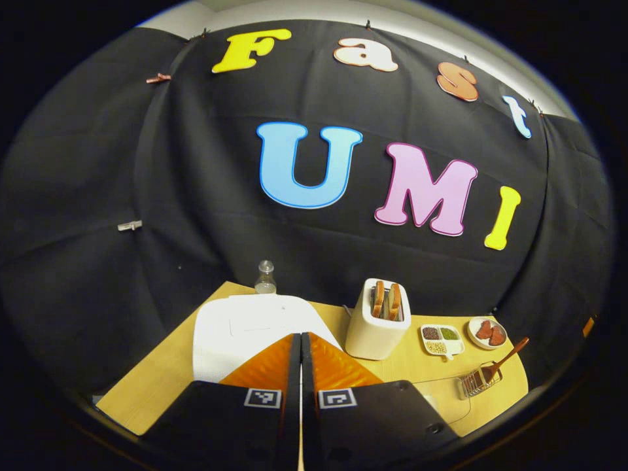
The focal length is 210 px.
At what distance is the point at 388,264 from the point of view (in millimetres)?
674

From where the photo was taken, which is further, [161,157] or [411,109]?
[161,157]

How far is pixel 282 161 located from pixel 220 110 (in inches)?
13.04

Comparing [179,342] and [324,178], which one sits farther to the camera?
[324,178]

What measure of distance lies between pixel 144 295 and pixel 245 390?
0.926 meters

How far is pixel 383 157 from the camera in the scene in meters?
0.575

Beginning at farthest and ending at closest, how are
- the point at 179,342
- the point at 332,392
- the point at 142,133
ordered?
the point at 142,133
the point at 179,342
the point at 332,392

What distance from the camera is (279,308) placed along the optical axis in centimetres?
39.4

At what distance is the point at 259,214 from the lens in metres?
0.666

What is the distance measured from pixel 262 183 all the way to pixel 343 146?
0.944 ft

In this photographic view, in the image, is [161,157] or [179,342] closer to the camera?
[179,342]

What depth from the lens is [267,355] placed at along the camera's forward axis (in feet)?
0.363

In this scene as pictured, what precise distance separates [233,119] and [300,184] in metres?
0.357

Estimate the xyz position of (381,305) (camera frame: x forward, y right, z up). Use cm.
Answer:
(44.1, 15.9, -18.2)

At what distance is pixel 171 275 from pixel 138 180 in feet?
1.514

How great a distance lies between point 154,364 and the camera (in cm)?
29.1

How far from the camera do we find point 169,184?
62.2cm

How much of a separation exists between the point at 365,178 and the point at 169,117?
2.487 ft

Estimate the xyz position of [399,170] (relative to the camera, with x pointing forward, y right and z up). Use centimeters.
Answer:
(57.9, 26.5, 22.7)

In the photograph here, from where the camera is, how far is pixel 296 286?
723 millimetres

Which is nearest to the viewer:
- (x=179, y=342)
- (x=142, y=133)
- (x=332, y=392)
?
(x=332, y=392)

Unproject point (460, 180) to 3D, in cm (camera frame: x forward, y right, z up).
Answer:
(55.3, 49.7, 21.1)

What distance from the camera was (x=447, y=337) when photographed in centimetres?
49.9
